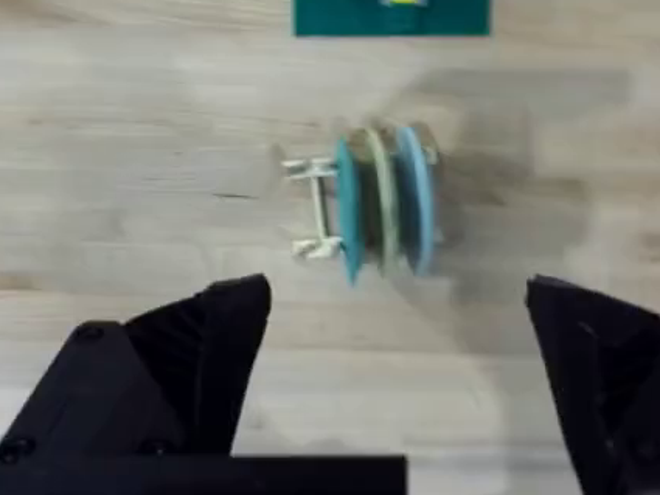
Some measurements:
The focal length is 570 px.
Q: Depth of pixel (326, 36) from the viewer? Use millimetres. Tell me briefly.
A: I'd say 468 mm.
Q: Estimate, in the real 3D scene, the distance from pixel (95, 138) to pixel (384, 363). Use millimetres. Tell me briefly.
A: I'd say 313 mm.
Q: Need depth of pixel (477, 366) from the camera. Use millimetres. Tell me briefly.
A: About 497 mm from the camera.
Q: Where along the depth axis is pixel (587, 239), counting from the camera? Use millimetres. Tell me briefly.
A: It's roughly 469 mm from the lens.
Q: Tell me how far into the scene pixel (482, 481) sits, measured from the camera. Use millimetres. Tell me briefly.
A: The depth is 513 mm.
Q: What's the range from the camera to pixel (146, 253)? Use millimetres. Tell me briefly.
A: It's 514 mm away.
